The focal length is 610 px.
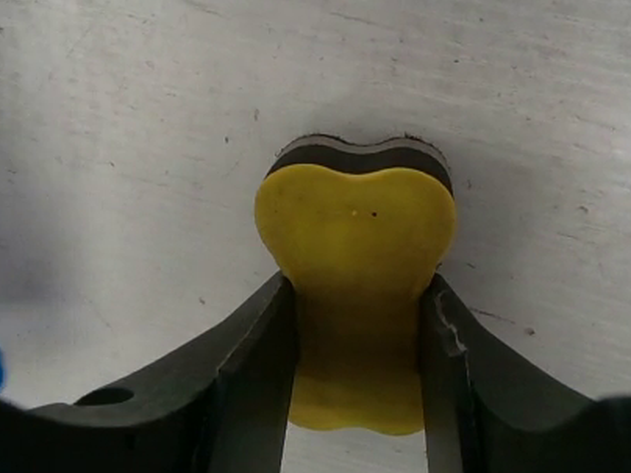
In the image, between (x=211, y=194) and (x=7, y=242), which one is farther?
(x=7, y=242)

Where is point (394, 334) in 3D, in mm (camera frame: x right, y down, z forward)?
(17, 22, 134)

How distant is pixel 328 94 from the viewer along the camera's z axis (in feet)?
0.46

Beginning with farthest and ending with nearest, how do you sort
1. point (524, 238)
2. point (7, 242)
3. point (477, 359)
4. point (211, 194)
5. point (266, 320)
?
point (7, 242) → point (211, 194) → point (524, 238) → point (266, 320) → point (477, 359)

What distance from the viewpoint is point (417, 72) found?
0.13 metres

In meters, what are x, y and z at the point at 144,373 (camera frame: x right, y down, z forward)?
(-0.024, 0.019, 0.090)

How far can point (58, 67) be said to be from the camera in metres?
0.16

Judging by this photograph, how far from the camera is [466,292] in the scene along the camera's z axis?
5.91 inches

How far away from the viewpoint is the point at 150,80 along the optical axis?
6.09 inches

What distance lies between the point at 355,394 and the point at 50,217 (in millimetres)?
103

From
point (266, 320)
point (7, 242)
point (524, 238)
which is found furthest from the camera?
point (7, 242)

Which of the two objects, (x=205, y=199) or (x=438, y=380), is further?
(x=205, y=199)

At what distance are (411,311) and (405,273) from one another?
0.01 m

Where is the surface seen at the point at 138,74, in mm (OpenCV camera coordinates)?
(-43, -40, 155)

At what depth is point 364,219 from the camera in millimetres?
117

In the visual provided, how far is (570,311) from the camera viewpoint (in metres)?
0.14

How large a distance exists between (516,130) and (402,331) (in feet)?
0.17

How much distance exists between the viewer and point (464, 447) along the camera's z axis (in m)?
0.07

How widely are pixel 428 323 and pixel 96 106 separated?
103 mm

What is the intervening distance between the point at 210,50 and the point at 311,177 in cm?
5.0

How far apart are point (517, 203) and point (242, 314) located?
0.219 ft

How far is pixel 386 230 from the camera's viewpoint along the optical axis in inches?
4.63

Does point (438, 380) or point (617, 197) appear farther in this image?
point (617, 197)
